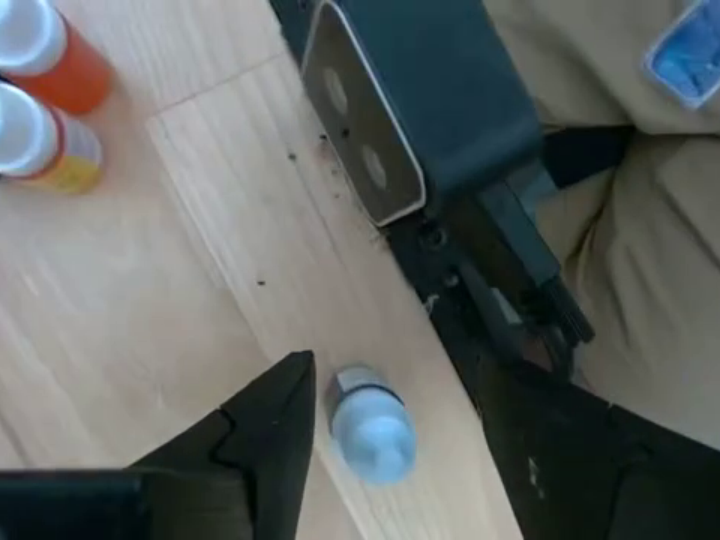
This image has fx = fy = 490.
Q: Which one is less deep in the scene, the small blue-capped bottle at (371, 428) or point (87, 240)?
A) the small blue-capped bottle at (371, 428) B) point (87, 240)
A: A
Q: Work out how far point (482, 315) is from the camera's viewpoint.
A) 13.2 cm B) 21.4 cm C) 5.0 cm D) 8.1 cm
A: A
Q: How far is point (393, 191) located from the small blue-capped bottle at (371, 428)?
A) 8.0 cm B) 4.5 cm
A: B
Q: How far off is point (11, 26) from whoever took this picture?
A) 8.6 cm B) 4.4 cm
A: A
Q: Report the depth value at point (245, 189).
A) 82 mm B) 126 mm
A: B
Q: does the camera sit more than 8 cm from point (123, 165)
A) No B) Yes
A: B
